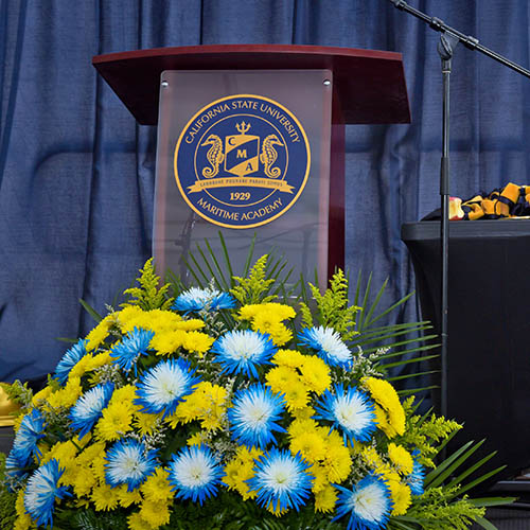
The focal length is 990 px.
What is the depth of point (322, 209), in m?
2.090
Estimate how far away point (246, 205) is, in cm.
209.9
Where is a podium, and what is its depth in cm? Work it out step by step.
Location: (254, 143)
Opposite edges: (159, 153), (407, 121)
Span in pixels = sqrt((407 - 159)**2 + (153 - 121)**2) = 250 px
Actual span ~ 53.9 cm
Distance = focal length * actual span / span in pixels = 990 * 53.9 / 250 = 213.4 cm
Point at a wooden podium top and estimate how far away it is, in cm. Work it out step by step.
Location: (350, 70)
Opposite edges: (92, 64), (404, 80)
Span in pixels = sqrt((404 - 92)**2 + (80 - 64)**2) = 312 px
Actual span ~ 70.0 cm
Distance = focal length * actual span / span in pixels = 990 * 70.0 / 312 = 222.1 cm
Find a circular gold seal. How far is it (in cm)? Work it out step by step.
Location: (242, 161)
Opposite edges: (183, 197), (300, 124)
Span in pixels = sqrt((300 - 183)**2 + (197 - 124)**2) = 138 px
Actual span ~ 29.4 cm
Distance = focal length * actual span / span in pixels = 990 * 29.4 / 138 = 210.9 cm
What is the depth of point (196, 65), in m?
2.174
